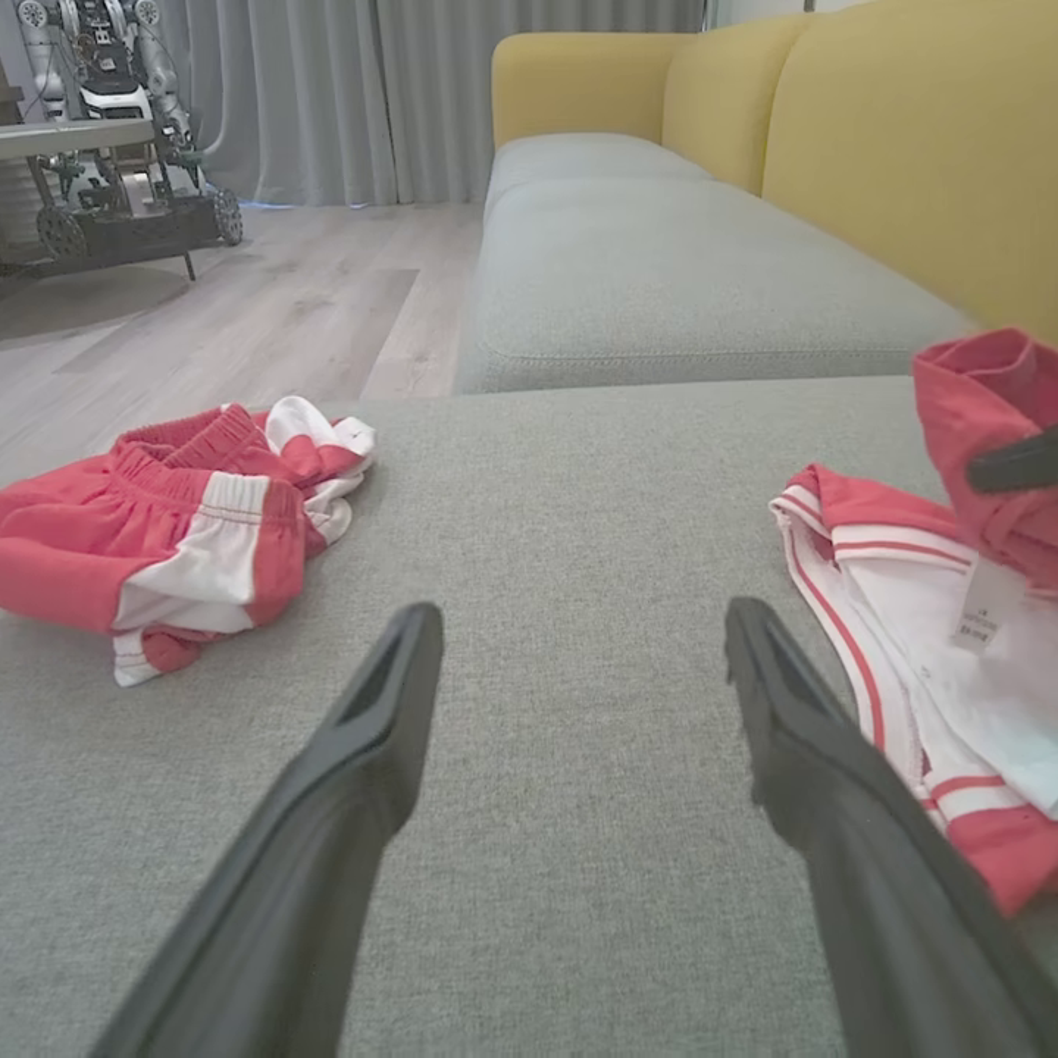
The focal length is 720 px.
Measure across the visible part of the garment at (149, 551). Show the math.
True size ≈ 16.8 cm
Edge pixels: (6, 609), (369, 464)
Size in pixels = sqrt((369 - 6)^2 + (609 - 464)^2) = 391 px
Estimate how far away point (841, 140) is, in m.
1.144
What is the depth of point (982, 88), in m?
0.787
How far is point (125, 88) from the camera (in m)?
2.269
